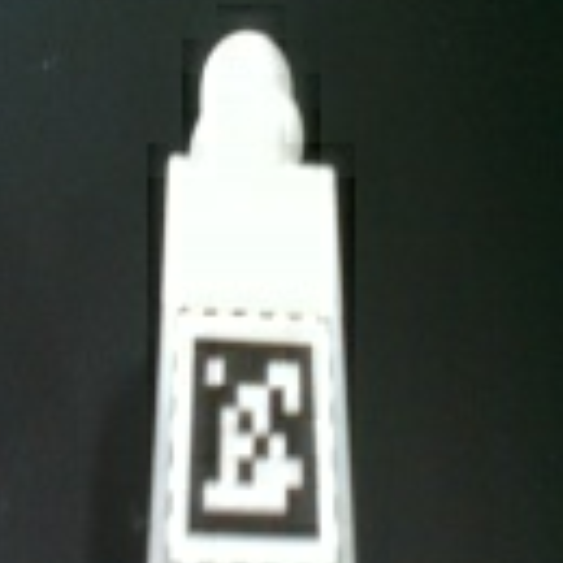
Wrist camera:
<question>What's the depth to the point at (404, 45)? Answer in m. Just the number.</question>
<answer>0.188</answer>
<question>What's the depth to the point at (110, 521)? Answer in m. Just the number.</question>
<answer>0.130</answer>
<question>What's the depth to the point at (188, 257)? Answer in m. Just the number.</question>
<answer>0.118</answer>
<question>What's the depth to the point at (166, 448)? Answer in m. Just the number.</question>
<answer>0.103</answer>
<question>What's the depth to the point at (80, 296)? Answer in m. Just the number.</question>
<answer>0.148</answer>
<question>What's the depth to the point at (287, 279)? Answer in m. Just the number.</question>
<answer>0.117</answer>
